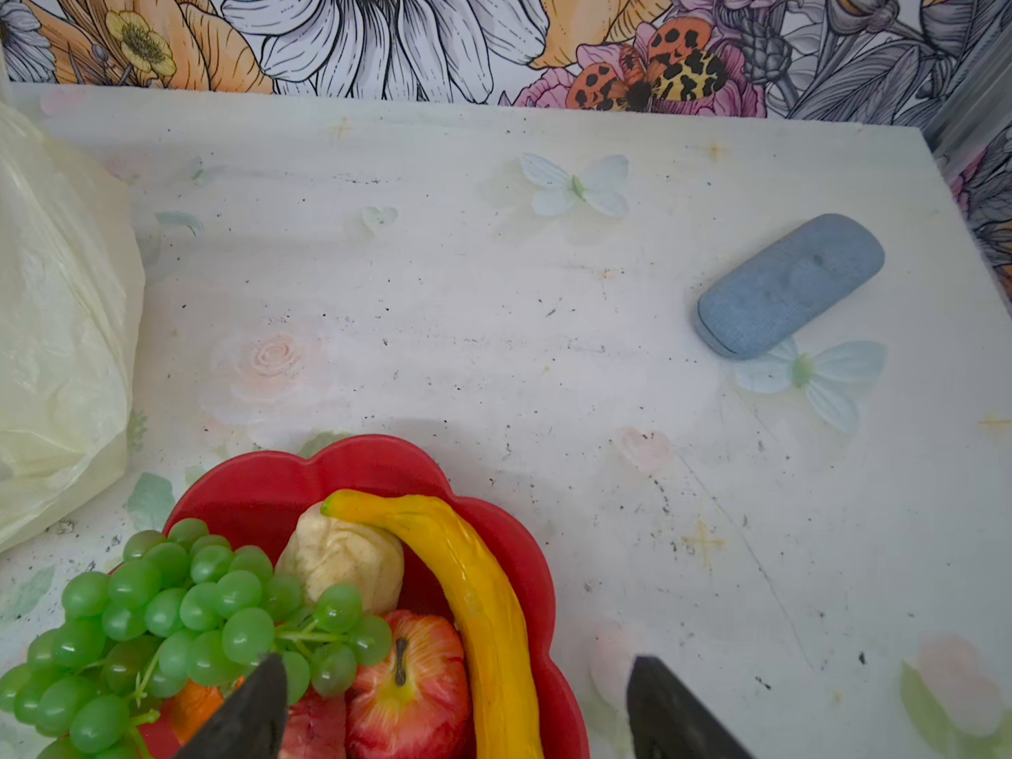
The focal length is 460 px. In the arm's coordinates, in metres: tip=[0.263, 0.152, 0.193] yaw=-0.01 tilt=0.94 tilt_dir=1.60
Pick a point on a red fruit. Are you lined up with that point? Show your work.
Red fruit: pixel (409, 698)
Where the gripper would land if lowered vertically: (466, 677)
Offset right in the picture ~ -0.025 m
Offset up in the picture ~ -0.007 m
Picture right, in the arm's axes = (cos(yaw), sin(yaw)) = (cos(-0.01), sin(-0.01)) = (1.000, -0.010)
Picture up, in the arm's axes = (-sin(yaw), cos(yaw)) = (0.010, 1.000)
Move = offset right * picture right + offset up * picture up = -0.025 * (1.000, -0.010) + (-0.007) * (0.010, 1.000) = (-0.025, -0.007) m
New position = tip + move = (0.263, 0.152) + (-0.025, -0.007) = (0.238, 0.145) m
Distance to move = sqrt((-0.025)**2 + (-0.007)**2) = 0.026 m
Lined up (within 0.02 m)? 0.026 >= 0.02, so no
